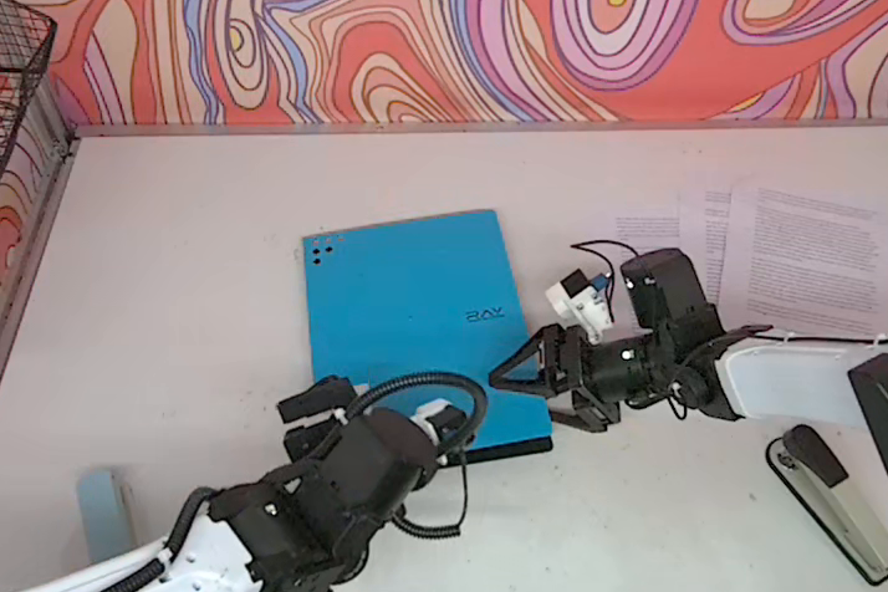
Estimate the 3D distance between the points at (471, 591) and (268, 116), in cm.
70.2
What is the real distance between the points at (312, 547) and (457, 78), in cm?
75.2
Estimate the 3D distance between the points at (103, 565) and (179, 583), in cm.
4.4
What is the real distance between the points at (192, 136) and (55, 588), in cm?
85.6
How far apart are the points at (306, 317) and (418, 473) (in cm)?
40.6
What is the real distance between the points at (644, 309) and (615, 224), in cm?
32.9
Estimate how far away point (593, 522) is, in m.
0.89
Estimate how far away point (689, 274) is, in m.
0.80
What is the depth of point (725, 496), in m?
0.91
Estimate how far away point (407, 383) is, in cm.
63.8
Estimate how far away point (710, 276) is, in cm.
108.2
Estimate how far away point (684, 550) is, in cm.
87.7
